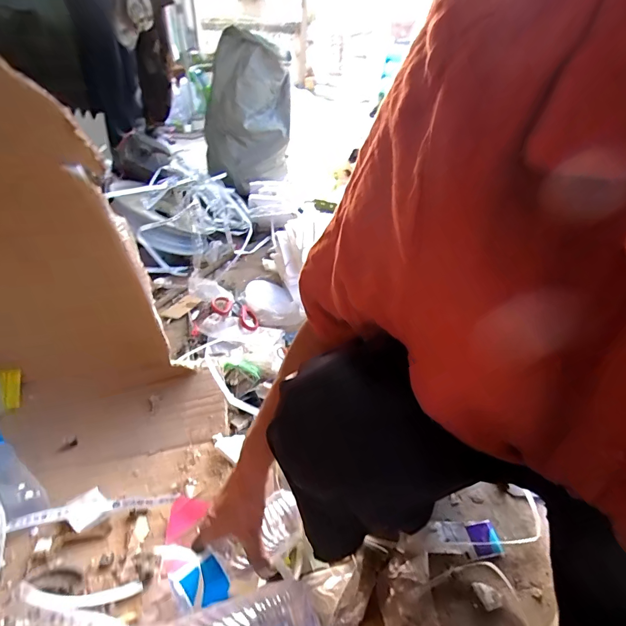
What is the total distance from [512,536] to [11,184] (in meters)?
0.900

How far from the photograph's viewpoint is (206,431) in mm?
625

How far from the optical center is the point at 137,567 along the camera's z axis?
1.502ft

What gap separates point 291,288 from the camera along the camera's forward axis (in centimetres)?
100.8

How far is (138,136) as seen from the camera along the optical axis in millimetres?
1158

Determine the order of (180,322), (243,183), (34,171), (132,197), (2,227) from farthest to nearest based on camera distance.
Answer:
(243,183) → (132,197) → (180,322) → (2,227) → (34,171)

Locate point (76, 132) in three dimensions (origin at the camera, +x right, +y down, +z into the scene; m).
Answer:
(-0.286, -0.219, 0.453)

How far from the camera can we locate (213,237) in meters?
1.210

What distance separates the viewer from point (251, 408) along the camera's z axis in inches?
26.65

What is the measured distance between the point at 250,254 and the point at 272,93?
75.3cm

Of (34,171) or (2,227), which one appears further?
(2,227)

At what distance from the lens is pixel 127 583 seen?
1.443ft

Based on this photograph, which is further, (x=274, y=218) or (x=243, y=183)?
(x=243, y=183)

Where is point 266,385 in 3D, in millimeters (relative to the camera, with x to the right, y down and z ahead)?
(-87, 135, 701)

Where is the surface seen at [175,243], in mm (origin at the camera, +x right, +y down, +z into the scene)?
(-407, -204, 1106)

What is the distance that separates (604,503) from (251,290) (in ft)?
2.831

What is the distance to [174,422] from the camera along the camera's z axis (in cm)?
63.6

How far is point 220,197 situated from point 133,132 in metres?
0.325

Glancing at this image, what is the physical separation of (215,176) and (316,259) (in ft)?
3.898

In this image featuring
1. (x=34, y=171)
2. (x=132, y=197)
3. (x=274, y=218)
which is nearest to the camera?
(x=34, y=171)

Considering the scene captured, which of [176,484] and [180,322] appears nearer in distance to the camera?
[176,484]

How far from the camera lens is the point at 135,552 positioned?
468mm

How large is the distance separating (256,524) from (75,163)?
513 millimetres
